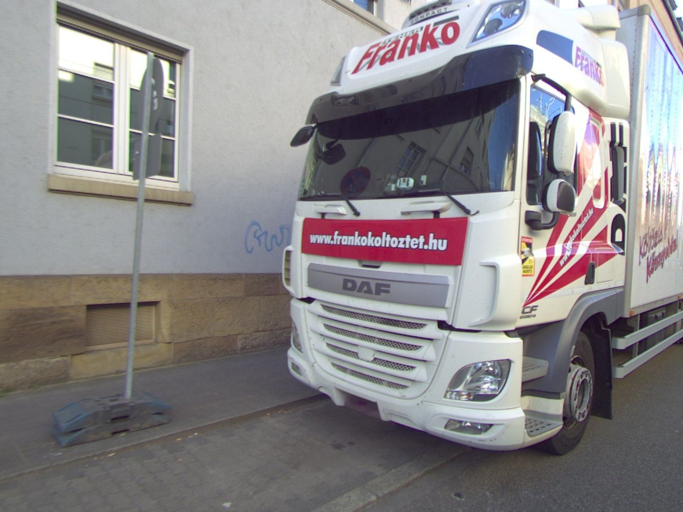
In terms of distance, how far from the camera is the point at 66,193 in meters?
5.04

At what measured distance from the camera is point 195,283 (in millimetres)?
5994

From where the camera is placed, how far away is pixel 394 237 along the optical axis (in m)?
3.35

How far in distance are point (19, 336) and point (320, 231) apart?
3233 millimetres

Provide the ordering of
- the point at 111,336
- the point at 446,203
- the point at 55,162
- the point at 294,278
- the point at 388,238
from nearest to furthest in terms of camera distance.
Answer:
1. the point at 446,203
2. the point at 388,238
3. the point at 294,278
4. the point at 55,162
5. the point at 111,336

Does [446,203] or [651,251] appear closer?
[446,203]

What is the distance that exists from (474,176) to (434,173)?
293 mm

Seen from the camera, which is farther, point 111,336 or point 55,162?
point 111,336

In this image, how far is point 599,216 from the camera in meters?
3.83

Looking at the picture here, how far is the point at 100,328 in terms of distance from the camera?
543 cm

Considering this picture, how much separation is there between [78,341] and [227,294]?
1792 mm

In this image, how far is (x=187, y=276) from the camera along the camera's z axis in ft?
19.4

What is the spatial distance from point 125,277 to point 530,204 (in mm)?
4500

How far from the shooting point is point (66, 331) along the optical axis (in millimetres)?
5002

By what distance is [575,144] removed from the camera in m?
2.99

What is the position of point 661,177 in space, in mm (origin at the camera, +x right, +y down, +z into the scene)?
(3474, -818, 4780)

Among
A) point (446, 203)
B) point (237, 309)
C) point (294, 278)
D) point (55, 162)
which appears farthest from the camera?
point (237, 309)

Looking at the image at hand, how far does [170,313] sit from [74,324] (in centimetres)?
104

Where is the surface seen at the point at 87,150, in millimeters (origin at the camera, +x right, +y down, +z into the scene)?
(-2826, -1131, 5314)

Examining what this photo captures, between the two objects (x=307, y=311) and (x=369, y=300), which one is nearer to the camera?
(x=369, y=300)

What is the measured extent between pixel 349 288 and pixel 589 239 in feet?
6.56

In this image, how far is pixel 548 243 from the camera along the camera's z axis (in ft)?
10.2

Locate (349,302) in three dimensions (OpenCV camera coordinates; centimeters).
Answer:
(7, 36, 371)
